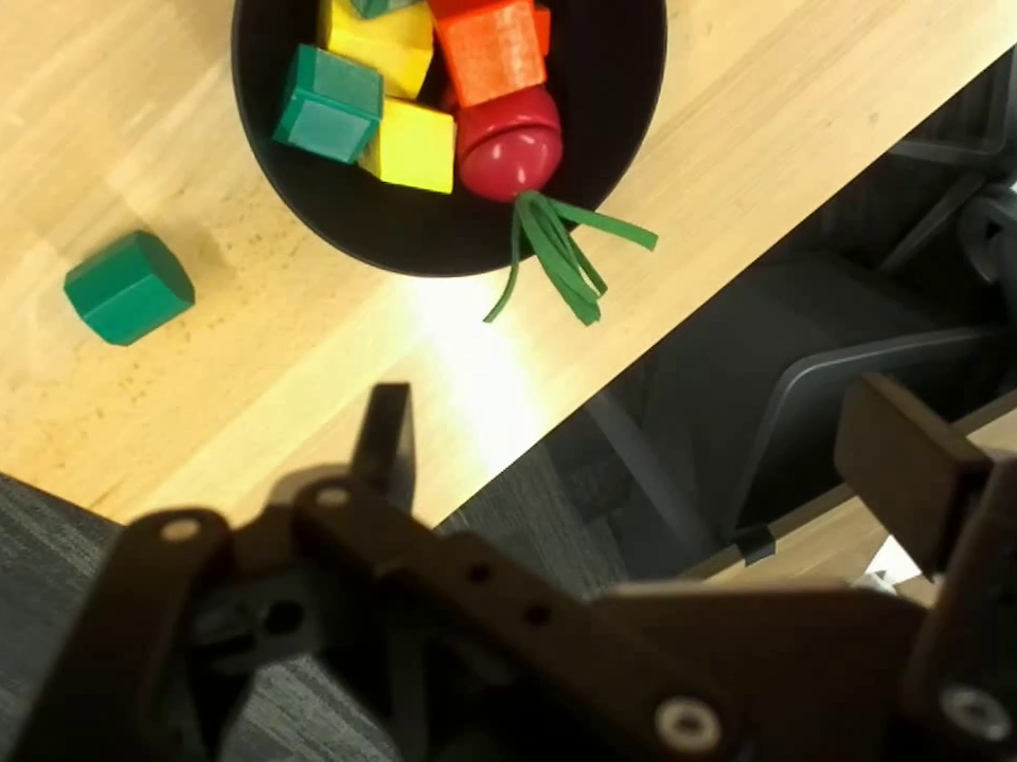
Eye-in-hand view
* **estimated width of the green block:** 4.8 centimeters.
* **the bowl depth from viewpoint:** 34.6 centimeters.
